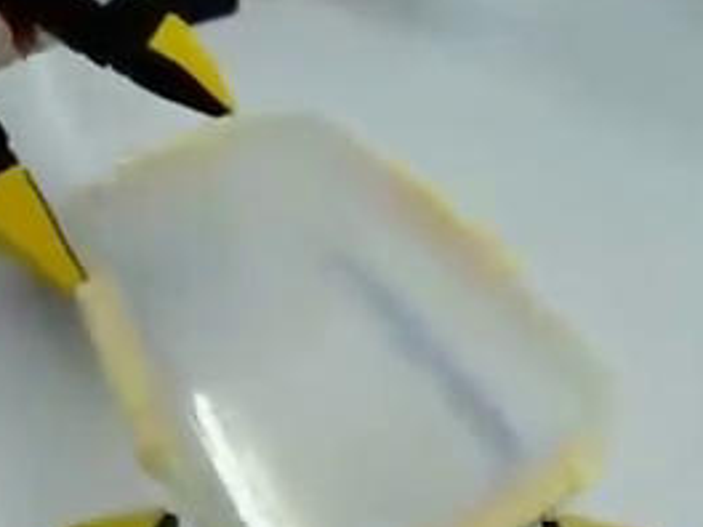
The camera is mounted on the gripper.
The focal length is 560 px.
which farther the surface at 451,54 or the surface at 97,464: the surface at 451,54
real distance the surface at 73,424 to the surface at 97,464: 0.022 meters
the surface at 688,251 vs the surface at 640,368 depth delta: 0.049 meters
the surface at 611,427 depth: 0.193 meters
